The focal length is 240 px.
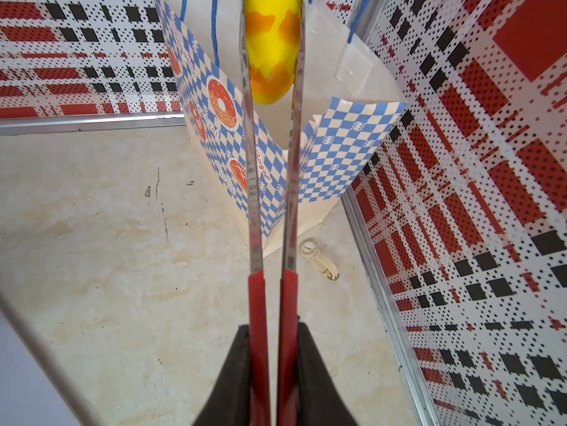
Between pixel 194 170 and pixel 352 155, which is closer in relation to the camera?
pixel 352 155

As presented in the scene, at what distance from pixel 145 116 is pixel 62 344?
418mm

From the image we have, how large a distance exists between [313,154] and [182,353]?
0.321 meters

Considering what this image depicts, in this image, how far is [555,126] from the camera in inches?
9.27

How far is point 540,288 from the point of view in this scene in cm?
26.5

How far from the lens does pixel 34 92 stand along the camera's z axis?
44.0 cm

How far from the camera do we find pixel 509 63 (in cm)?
26.1

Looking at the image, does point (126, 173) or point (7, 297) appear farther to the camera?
point (126, 173)

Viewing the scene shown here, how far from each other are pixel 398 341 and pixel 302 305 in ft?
0.640

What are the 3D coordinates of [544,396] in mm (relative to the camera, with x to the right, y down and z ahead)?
(285, 187, 277)

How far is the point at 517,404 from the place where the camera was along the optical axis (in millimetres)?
303

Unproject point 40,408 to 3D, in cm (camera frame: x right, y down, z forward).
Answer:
(-30.6, 22.9, 29.0)

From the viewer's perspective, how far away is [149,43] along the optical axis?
1.371 feet

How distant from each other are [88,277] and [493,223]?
22.27 inches

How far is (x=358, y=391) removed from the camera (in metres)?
0.368

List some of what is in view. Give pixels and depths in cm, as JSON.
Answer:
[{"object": "wristwatch", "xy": [318, 256], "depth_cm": 41.8}]

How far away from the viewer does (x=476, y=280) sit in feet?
1.078

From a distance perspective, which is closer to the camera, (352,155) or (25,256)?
(352,155)
